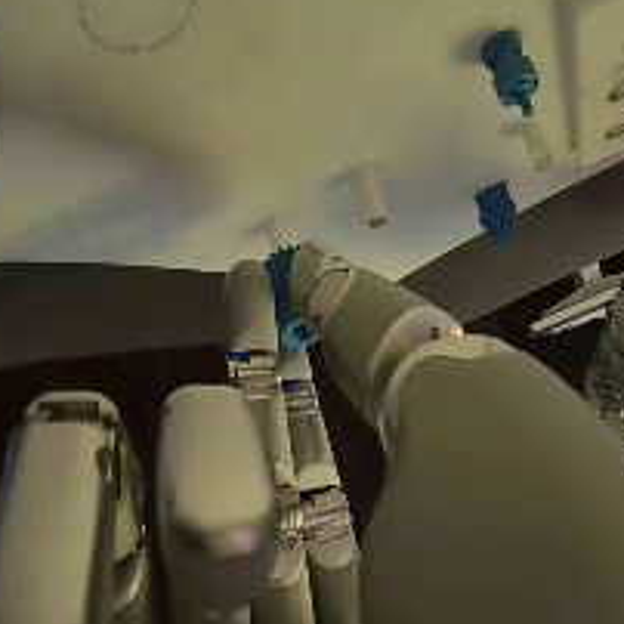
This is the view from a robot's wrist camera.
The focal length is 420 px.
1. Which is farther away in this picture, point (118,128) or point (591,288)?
Point (591,288) is farther.
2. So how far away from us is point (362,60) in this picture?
11.3 cm, roughly.
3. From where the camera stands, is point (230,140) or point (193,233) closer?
That's point (230,140).
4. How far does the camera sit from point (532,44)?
Roughly 11.8 cm.
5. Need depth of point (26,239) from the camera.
12.1 cm.
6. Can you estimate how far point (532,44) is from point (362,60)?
About 5.8 cm.
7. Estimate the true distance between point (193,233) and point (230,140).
About 4.7 cm.
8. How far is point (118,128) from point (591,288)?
169.2 cm
